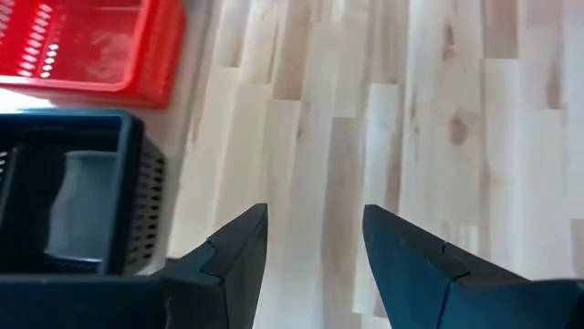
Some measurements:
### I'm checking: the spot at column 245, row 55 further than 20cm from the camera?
yep

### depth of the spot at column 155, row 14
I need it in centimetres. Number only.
33.8

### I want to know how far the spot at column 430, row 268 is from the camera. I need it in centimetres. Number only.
6.5

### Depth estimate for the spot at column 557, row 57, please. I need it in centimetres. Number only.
36.0

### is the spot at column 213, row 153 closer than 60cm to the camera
yep

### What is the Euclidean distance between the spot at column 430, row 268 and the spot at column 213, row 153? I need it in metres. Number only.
0.358

